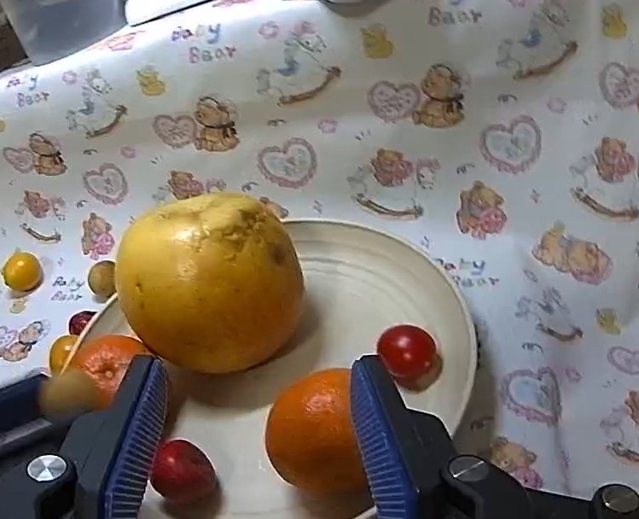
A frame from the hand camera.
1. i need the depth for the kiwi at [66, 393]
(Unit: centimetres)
16.8 centimetres.
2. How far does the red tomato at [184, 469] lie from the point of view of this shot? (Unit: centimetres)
19.2 centimetres.
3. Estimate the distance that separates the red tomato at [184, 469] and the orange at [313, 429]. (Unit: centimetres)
6.1 centimetres.
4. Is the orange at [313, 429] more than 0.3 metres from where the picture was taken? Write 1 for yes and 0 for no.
0
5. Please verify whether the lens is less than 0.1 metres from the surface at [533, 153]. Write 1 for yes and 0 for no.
0
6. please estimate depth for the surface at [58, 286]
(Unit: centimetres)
34.7 centimetres.
